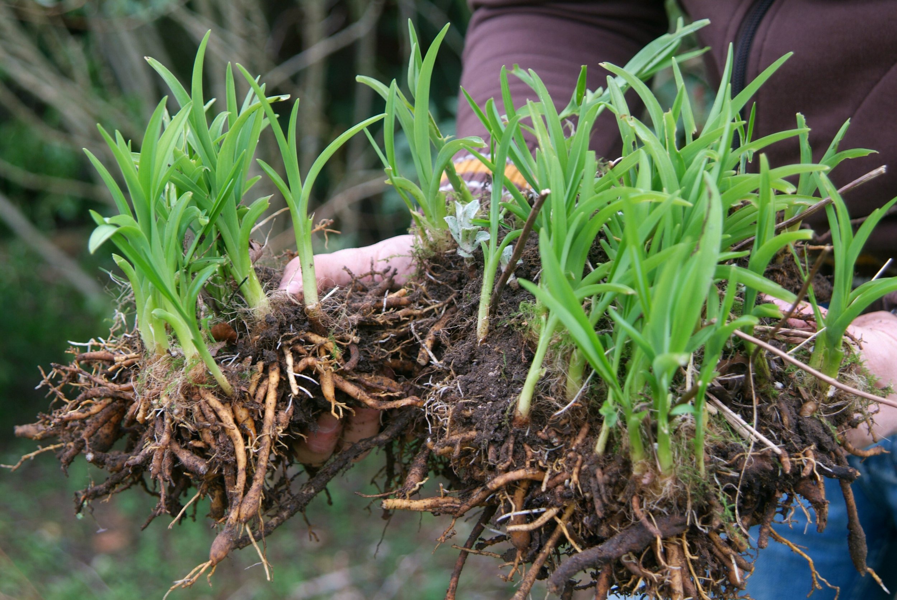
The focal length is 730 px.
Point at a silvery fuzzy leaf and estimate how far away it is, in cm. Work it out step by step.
Position in the image: (465, 228)
Edges: (463, 204), (469, 256)
Apparent span = sqrt((469 - 463)**2 + (256 - 204)**2) = 52 px
Actual span ~ 2.7 cm
Distance from the camera = focal length * actual span / apparent span = 730 * 2.7 / 52 = 37.9 cm
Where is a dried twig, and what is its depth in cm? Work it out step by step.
Position in the image: (517, 250)
Edges: (489, 313), (544, 190)
Apparent span = sqrt((544 - 489)**2 + (313 - 190)**2) = 135 px
Actual span ~ 5.9 cm
Distance from the camera = focal length * actual span / apparent span = 730 * 5.9 / 135 = 31.9 cm
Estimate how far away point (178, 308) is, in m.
0.320
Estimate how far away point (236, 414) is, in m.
0.352
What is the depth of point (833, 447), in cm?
32.3
